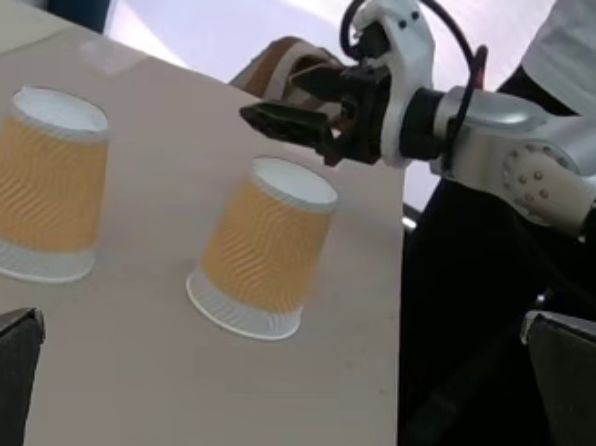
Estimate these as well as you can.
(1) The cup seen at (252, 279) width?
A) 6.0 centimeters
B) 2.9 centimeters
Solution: A
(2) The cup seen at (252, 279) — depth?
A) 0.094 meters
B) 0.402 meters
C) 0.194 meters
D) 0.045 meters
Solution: B
